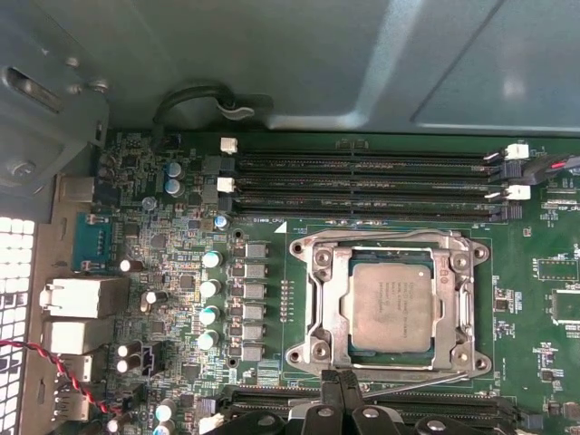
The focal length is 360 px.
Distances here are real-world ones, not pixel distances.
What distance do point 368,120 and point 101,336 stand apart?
0.172 meters

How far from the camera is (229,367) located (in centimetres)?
18.4

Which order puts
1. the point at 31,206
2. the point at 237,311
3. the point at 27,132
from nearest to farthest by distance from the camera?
1. the point at 27,132
2. the point at 31,206
3. the point at 237,311

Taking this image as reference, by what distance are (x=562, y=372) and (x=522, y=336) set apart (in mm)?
25

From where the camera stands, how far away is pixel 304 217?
0.623ft

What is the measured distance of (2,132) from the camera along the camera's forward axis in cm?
11.5

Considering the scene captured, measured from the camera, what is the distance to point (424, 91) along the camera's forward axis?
0.149 m

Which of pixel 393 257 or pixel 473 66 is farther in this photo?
pixel 393 257

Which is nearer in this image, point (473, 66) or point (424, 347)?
point (473, 66)

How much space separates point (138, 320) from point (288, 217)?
0.097m

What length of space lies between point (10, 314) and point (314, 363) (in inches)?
5.36

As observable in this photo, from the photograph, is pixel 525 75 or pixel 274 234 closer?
pixel 525 75

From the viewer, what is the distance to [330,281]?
0.589 feet

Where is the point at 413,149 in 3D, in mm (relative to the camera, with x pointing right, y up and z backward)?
(66, 39, -191)

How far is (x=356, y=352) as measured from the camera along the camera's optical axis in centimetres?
17.7

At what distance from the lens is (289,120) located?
0.191 m

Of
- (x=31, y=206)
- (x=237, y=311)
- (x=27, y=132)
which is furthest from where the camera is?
(x=237, y=311)

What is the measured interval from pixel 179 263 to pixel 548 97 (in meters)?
0.189

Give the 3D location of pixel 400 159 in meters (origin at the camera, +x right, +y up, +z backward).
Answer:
(0.058, 0.033, -0.190)

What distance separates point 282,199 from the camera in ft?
0.625

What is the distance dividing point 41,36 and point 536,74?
175 millimetres

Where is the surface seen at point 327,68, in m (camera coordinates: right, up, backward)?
(0.015, 0.060, -0.140)

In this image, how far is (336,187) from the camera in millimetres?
190
